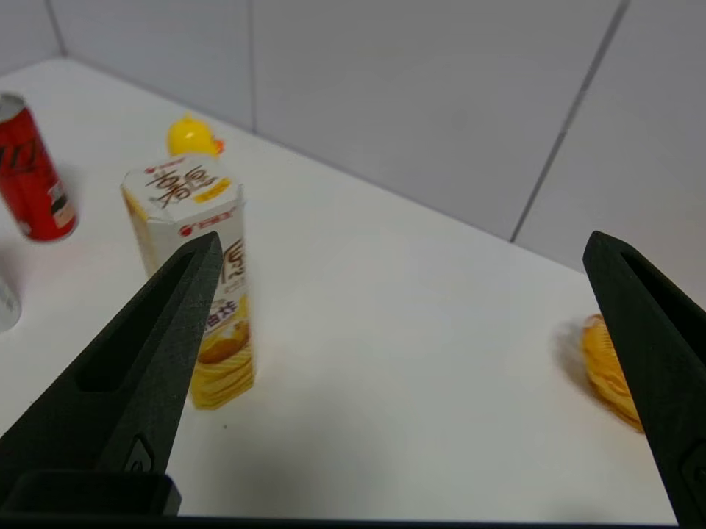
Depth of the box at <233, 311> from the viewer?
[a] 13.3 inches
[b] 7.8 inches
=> a
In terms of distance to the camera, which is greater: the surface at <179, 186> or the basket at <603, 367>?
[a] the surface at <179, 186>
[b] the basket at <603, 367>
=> b
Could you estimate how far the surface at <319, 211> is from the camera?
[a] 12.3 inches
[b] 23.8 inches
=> b
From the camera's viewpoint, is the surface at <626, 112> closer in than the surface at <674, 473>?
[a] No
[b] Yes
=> a
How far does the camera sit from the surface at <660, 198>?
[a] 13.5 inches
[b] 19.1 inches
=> b
